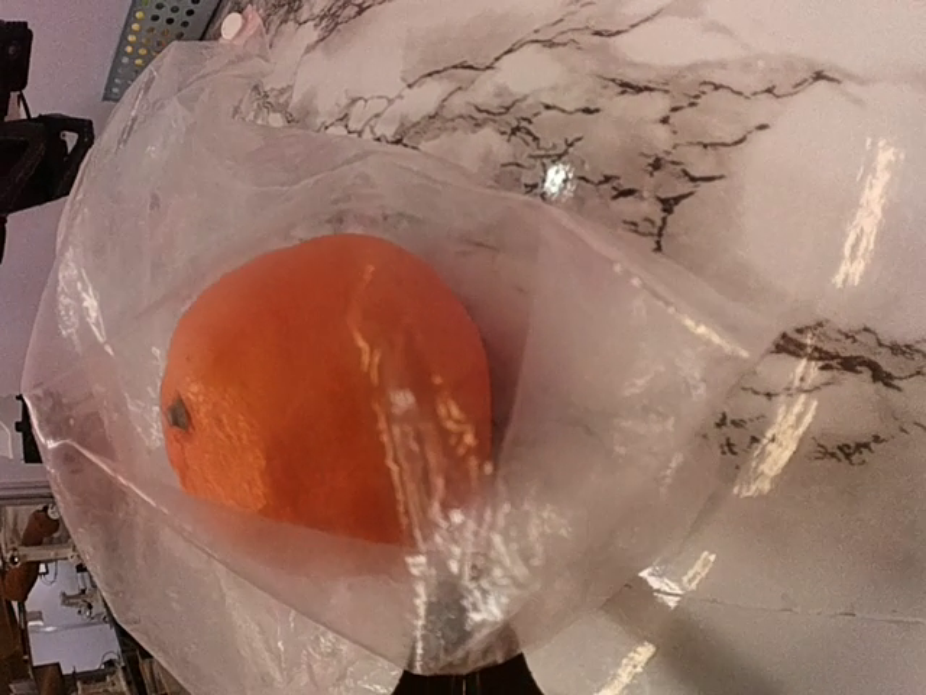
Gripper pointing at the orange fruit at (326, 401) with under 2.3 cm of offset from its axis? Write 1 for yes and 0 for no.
0
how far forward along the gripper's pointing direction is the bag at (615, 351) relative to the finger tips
Something like 2.2 cm.
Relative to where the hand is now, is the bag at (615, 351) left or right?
Right, no doubt.
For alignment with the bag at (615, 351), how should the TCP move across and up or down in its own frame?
It's 3.1 cm to the right and 4.5 cm up.
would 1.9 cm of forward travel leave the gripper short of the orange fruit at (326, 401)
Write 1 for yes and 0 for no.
0
